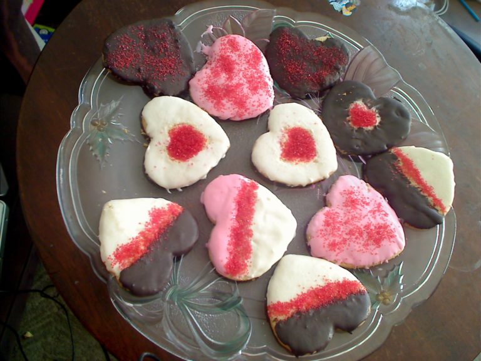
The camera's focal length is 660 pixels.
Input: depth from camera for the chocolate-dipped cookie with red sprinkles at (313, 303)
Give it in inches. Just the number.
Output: 19.1
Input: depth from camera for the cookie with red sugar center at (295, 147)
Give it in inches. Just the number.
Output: 20.8
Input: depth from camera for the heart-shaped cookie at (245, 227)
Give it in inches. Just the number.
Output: 19.6
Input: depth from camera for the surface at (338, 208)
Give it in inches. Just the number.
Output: 20.3
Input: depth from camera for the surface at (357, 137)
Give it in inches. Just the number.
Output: 21.1
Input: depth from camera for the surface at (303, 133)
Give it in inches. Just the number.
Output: 20.9
